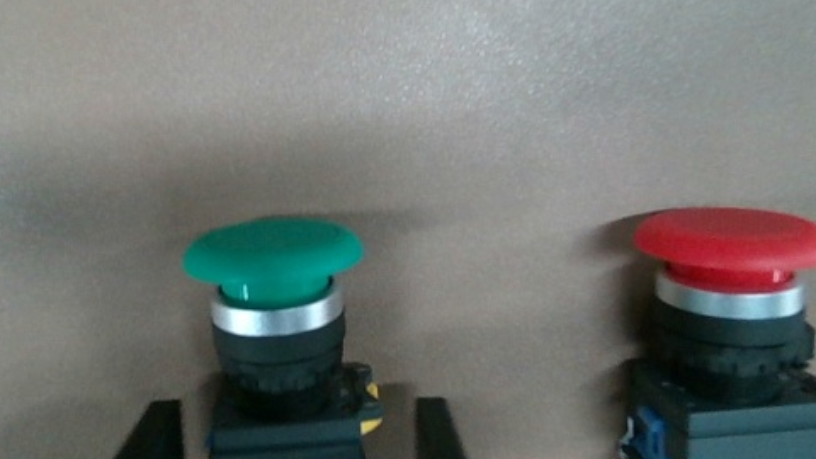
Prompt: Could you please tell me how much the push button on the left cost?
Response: I'm afraid the photo can't tell me its price.

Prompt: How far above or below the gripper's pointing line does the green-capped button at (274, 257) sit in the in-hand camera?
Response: Up 49 mm

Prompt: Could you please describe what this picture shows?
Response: Two mushroom-style push buttons, one green and one red, sit on a plain greyish-brown surface, with dark gripper tips visible at the bottom edge.

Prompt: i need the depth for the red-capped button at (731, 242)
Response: 136 mm

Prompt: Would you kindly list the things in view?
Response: Green push button, red push button, gripper tips

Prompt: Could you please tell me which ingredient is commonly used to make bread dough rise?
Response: Yeast

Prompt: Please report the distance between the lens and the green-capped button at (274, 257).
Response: 136 mm

